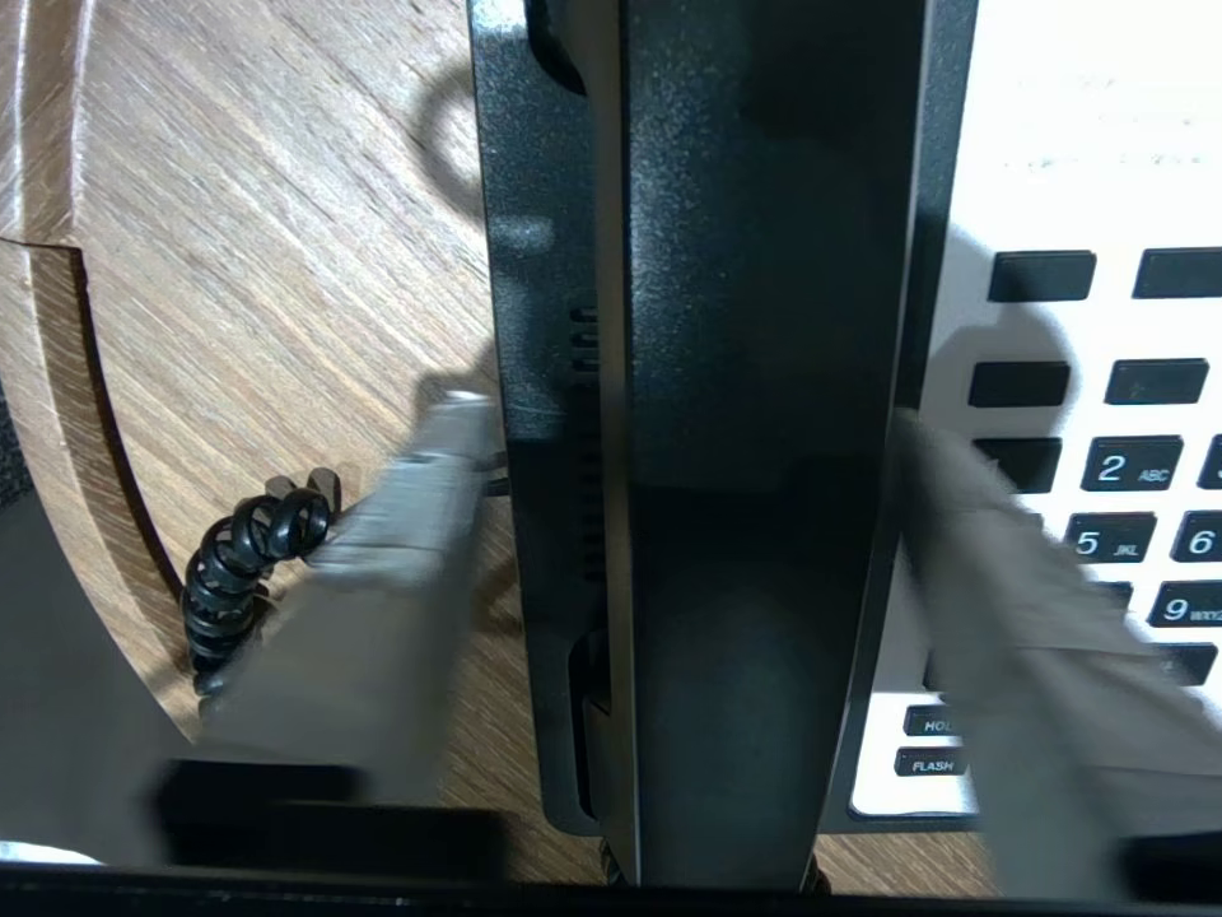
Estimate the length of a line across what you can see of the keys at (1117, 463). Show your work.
Actual size ≈ 1.5 cm
Endpoints: (1086, 463), (1176, 463)
Size in pixels = 1176 - 1086 = 90 px
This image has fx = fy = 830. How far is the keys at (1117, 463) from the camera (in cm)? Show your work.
Depth = focal length * actual size / size in pixels = 830 * 1.5 / 90 = 13.8 cm
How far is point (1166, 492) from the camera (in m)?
0.14
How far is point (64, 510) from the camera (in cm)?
19.7
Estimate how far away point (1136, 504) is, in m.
0.14
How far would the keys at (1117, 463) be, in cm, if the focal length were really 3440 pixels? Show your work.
Depth = focal length * actual size / size in pixels = 3440 * 1.5 / 90 = 57.3 cm
